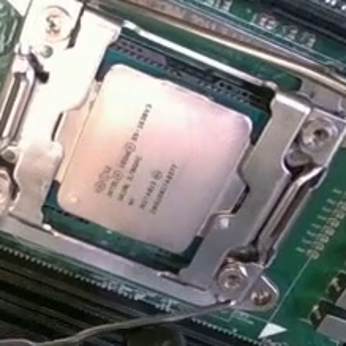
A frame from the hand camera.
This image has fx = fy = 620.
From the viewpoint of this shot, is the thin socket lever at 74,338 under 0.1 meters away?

No

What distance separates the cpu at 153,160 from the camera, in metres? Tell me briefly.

The cpu at 153,160 sits 0.154 meters from the camera.

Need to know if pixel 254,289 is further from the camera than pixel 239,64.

Yes

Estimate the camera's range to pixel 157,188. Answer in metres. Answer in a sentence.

The distance between the camera and pixel 157,188 comes out to 0.158 meters.

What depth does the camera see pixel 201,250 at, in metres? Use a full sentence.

Relative to the camera, pixel 201,250 sits at a depth of 0.167 meters.

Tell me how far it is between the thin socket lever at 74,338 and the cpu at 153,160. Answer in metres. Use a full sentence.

Measured point to point, the thin socket lever at 74,338 and the cpu at 153,160 are 0.062 meters apart.

